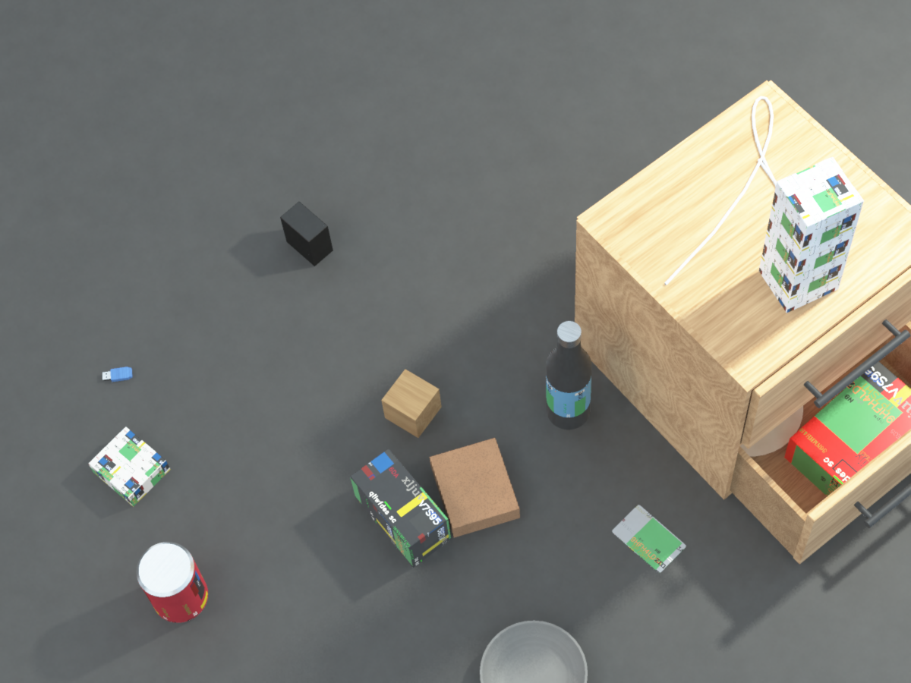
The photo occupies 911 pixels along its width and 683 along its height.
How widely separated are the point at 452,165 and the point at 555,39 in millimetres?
278

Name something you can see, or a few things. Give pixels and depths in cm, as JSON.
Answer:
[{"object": "bottle", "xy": [568, 379], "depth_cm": 228.5}]

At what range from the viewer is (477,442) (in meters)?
2.41

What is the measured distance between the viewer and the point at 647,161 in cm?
261.0

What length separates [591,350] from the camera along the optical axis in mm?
2436

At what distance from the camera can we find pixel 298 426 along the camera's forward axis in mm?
2436

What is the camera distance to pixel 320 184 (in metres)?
2.62

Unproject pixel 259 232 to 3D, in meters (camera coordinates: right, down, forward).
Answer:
(-0.289, -0.160, 2.587)

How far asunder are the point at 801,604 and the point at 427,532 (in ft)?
1.62

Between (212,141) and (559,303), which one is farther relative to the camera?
(212,141)

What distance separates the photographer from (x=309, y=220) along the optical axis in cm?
251.0

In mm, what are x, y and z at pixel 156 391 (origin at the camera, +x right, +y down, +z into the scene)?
(-422, 71, 2473)

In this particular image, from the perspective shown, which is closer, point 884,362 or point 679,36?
point 884,362

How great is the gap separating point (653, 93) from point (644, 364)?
55.5 cm

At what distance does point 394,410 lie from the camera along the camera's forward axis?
7.830 ft

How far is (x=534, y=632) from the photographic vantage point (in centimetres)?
226.5

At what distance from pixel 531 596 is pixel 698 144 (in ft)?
2.05

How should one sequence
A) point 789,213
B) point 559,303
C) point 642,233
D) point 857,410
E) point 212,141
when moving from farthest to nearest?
point 212,141 > point 559,303 > point 857,410 > point 642,233 > point 789,213
